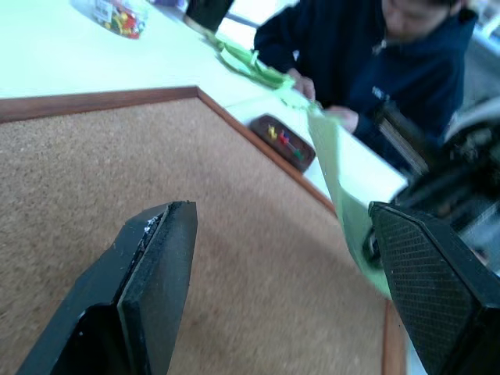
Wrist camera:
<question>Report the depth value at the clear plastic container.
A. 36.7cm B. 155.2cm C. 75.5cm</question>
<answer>A</answer>
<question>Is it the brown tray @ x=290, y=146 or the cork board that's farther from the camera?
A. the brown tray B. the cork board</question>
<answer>A</answer>
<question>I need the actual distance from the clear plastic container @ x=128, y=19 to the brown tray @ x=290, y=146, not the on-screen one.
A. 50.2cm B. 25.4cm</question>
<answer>B</answer>
